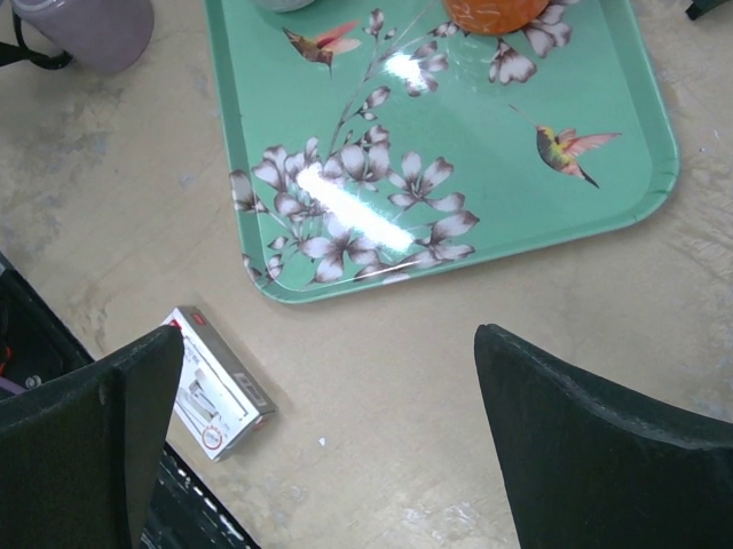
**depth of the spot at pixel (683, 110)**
34.2 cm

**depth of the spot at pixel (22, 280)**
47.1 cm

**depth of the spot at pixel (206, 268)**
41.7 cm

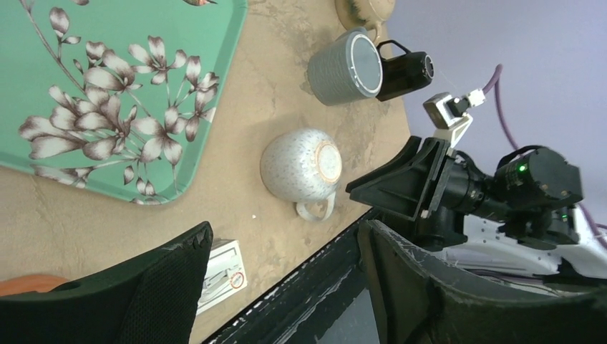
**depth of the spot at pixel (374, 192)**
37.9 cm

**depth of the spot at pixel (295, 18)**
49.0 cm

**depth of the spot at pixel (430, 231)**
51.0 cm

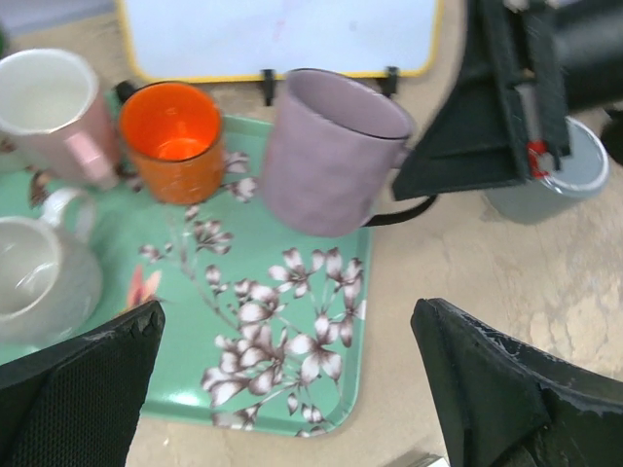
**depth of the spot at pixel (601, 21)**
18.4 cm

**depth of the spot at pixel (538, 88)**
19.2 cm

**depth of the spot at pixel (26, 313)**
28.9 cm

